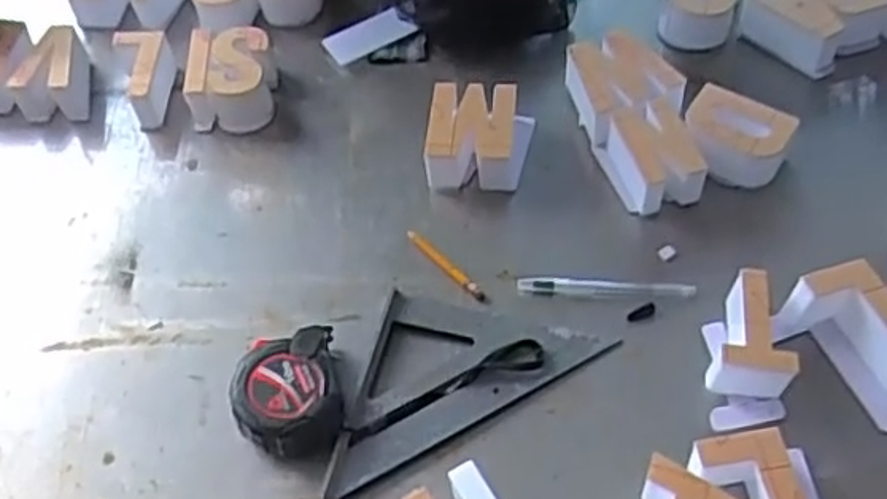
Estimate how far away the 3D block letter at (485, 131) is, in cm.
81.9
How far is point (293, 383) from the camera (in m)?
0.670
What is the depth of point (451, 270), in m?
0.764
